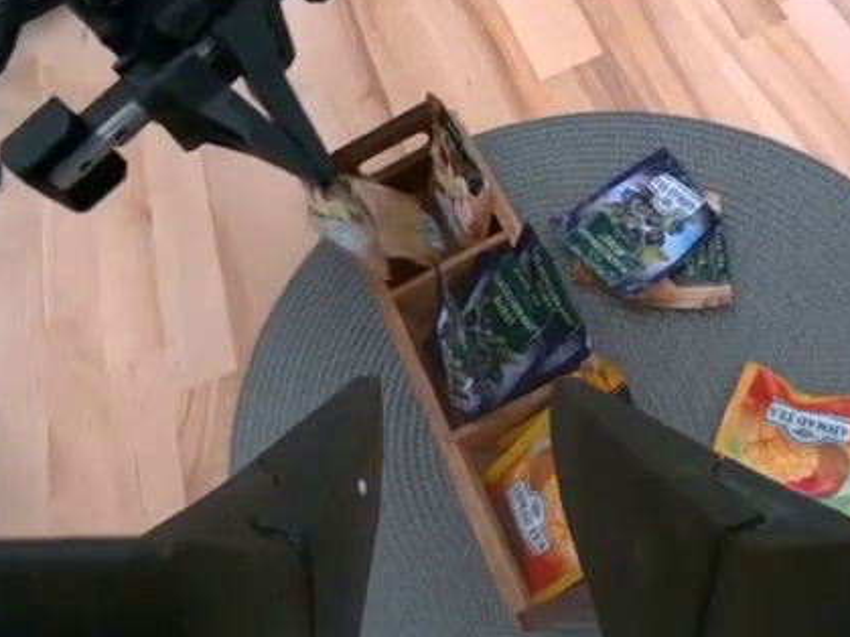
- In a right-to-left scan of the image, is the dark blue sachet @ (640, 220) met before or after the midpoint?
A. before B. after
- A
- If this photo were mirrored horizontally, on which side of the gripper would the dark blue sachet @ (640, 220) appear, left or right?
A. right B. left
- B
